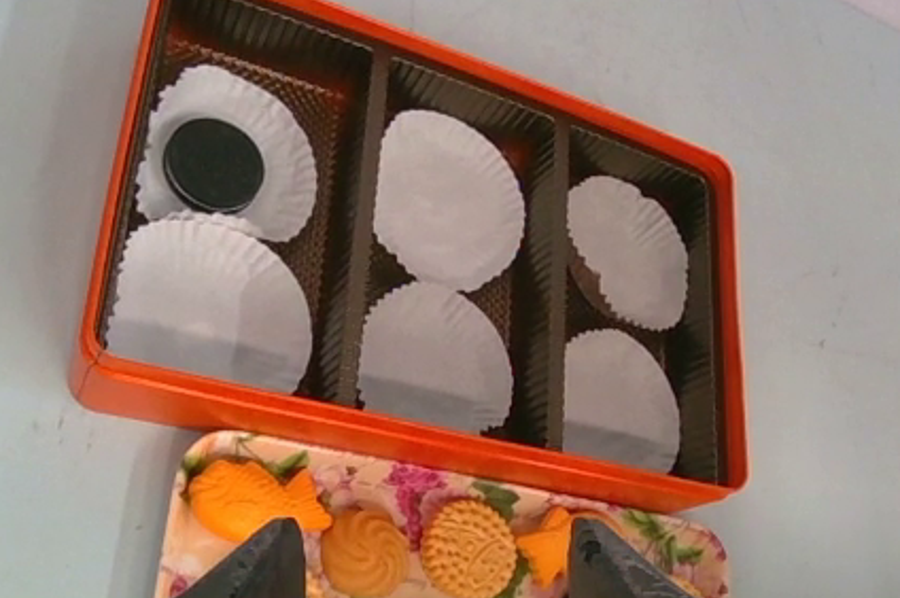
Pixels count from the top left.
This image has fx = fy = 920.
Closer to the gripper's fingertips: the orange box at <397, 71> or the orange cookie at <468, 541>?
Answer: the orange cookie
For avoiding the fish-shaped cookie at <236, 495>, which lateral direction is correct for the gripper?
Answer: right
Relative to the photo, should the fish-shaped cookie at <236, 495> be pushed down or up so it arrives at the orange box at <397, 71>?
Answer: up
